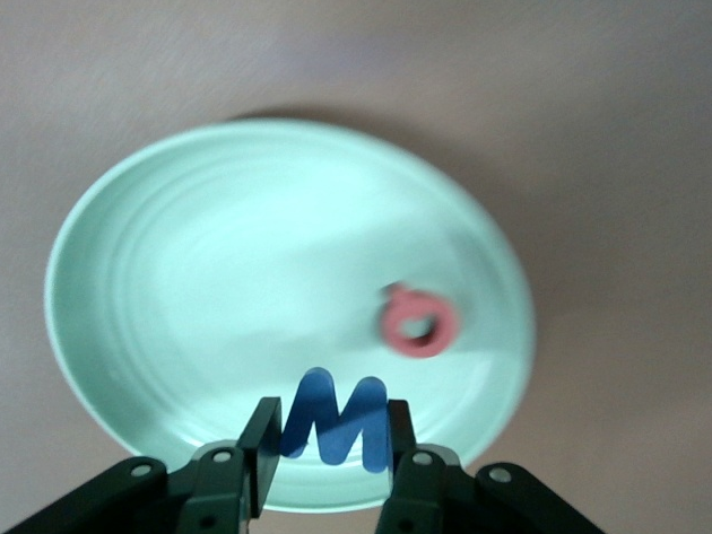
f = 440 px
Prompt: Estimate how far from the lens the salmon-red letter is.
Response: 0.196 meters

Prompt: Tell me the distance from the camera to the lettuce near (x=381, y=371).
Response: lettuce not found

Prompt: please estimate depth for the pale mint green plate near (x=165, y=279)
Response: 0.195 meters

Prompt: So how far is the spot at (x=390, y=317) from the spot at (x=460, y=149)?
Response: 0.075 meters

